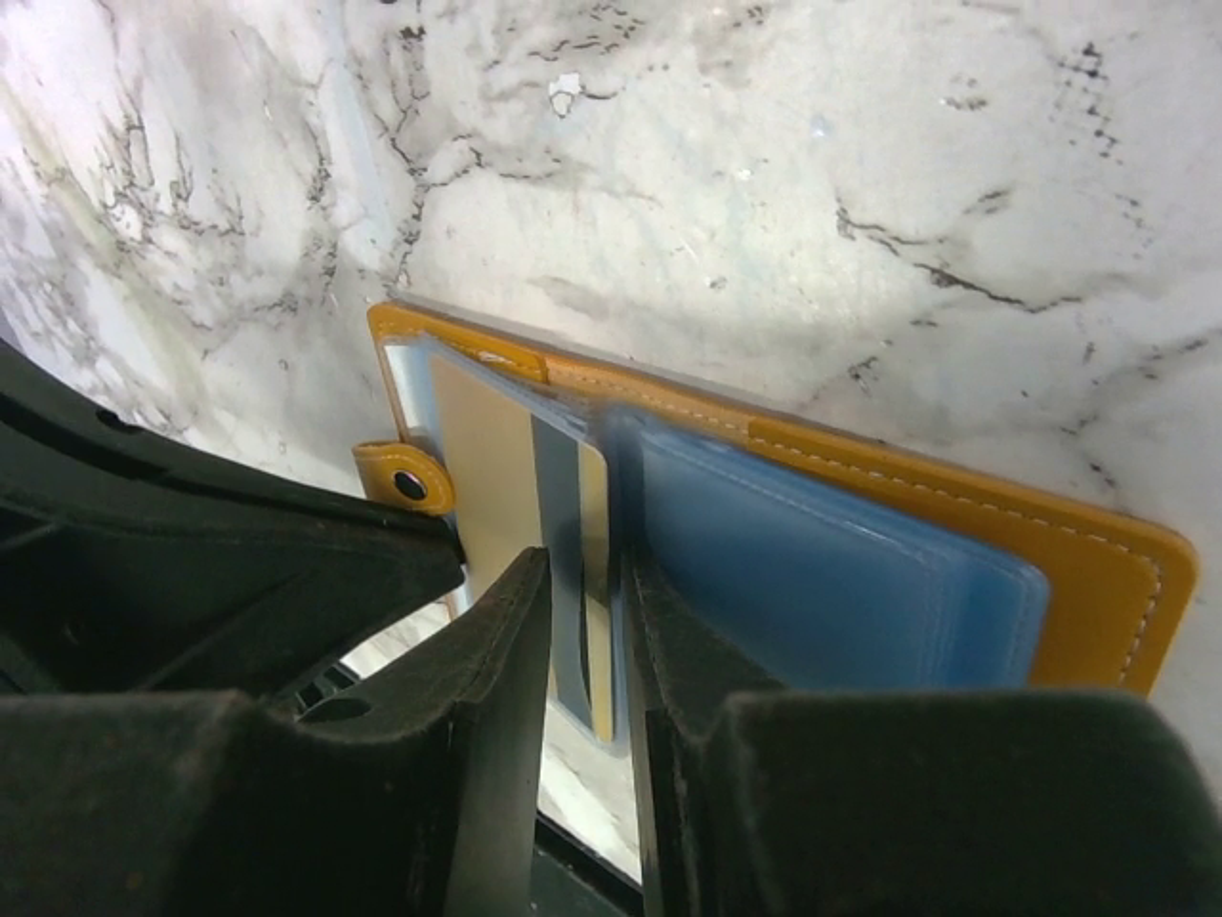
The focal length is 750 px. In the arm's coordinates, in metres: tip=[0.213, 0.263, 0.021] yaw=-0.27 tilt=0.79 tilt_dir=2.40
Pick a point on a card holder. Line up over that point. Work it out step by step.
Card holder: pixel (1121, 574)
Where the gripper would land: (585, 561)
Error right in the picture ≈ 0.082 m
Error up in the picture ≈ 0.036 m
Picture right, in the arm's axes = (cos(yaw), sin(yaw)) = (cos(-0.27), sin(-0.27)) = (0.964, -0.267)
Picture up, in the arm's axes = (-sin(yaw), cos(yaw)) = (0.267, 0.964)
Move = error right × picture right + error up × picture up = 0.082 × (0.964, -0.267) + 0.036 × (0.267, 0.964) = (0.089, 0.013) m
Target = tip + move = (0.213, 0.263) + (0.089, 0.013) = (0.302, 0.276) m
Length of the move = √(0.089² + 0.013²) = 0.090 m
Lined up already (within 0.02 m)? 0.090 ≥ 0.02, so no
